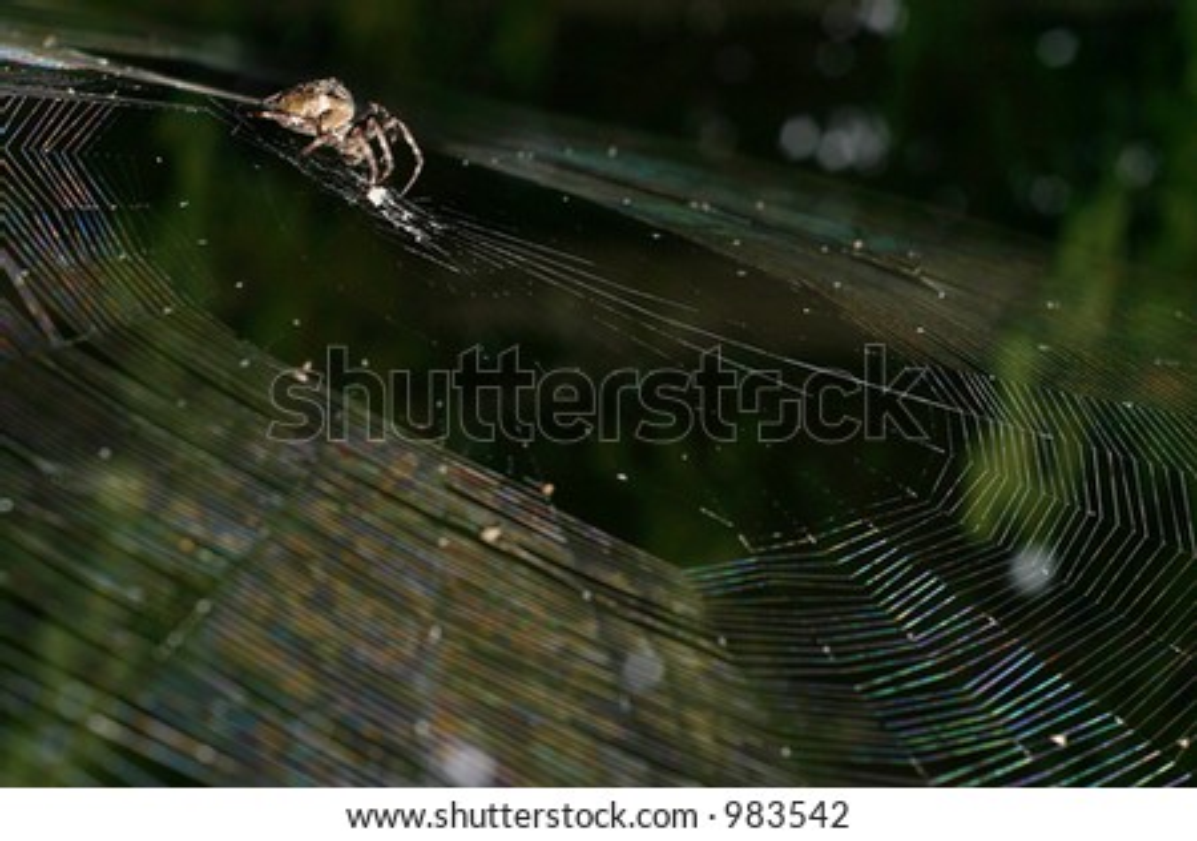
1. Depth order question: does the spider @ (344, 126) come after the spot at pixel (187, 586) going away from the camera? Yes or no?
yes
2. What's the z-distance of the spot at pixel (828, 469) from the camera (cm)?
~31.8 centimeters
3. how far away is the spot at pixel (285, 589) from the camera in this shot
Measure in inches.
~8.8 inches
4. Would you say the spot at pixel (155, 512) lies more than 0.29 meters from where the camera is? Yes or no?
no
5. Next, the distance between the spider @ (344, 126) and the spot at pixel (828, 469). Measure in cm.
~7.2 centimeters
